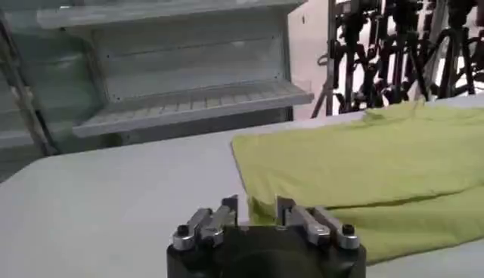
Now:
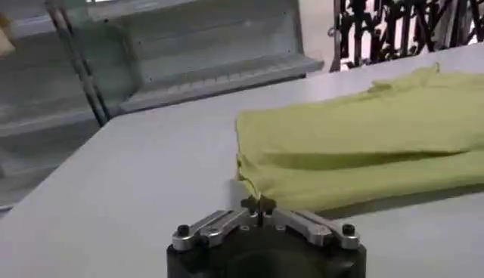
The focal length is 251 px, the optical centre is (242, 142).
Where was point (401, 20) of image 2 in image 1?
[394, 54]
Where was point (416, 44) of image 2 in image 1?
[407, 80]
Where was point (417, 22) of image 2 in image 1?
[409, 58]
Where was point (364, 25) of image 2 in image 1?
[356, 57]
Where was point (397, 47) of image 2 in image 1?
[389, 82]
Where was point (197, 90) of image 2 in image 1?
[168, 117]
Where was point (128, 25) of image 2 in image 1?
[96, 36]
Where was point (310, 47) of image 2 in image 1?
[298, 76]
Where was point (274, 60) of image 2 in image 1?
[259, 87]
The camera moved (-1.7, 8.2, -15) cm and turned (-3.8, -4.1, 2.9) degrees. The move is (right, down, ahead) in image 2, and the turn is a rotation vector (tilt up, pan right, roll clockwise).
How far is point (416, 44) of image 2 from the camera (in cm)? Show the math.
Match in image 1: (407, 80)
Lens distortion: small
With the camera's turn undone = (407, 80) rotated by (3.8, 4.1, -2.9) degrees = (434, 49)
Disparity in x = 434 − 416 = 18 px
Pixels from centre = 434 − 242 = 192 px
Depth = (focal length × move right − pixels from centre × move ahead) / disparity = (251 × (-1.7) − 192 × (-15)) / 18 = (-426.7 − (-2880)) / 18 = 2453.3 / 18 = 136.3 cm
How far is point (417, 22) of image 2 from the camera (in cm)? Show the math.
Match in image 1: (409, 58)
Lens distortion: small
With the camera's turn undone = (409, 58) rotated by (3.8, 4.1, -2.9) degrees = (436, 24)
Disparity in x = 436 − 417 = 19 px
Pixels from centre = 436 − 242 = 194 px
Depth = (focal length × move right − pixels from centre × move ahead) / disparity = (251 × (-1.7) − 194 × (-15)) / 19 = (-426.7 − (-2910)) / 19 = 2483.3 / 19 = 130.7 cm
